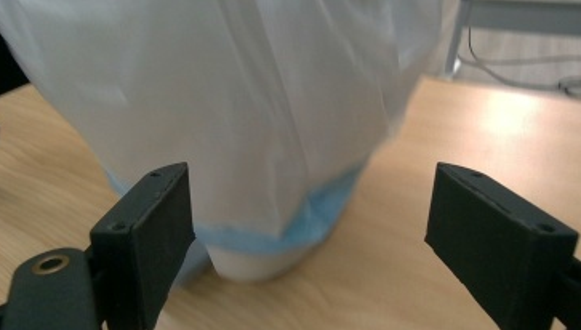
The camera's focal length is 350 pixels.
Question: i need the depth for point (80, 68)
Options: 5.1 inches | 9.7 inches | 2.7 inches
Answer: 5.1 inches

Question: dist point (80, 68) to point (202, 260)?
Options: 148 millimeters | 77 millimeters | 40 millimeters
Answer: 148 millimeters

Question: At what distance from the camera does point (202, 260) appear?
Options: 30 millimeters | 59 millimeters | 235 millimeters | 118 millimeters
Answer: 235 millimeters

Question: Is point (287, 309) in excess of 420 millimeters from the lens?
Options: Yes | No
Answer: No

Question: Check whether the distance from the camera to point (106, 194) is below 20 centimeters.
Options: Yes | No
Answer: No

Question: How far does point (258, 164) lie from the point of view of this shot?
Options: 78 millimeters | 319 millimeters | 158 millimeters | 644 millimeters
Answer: 158 millimeters

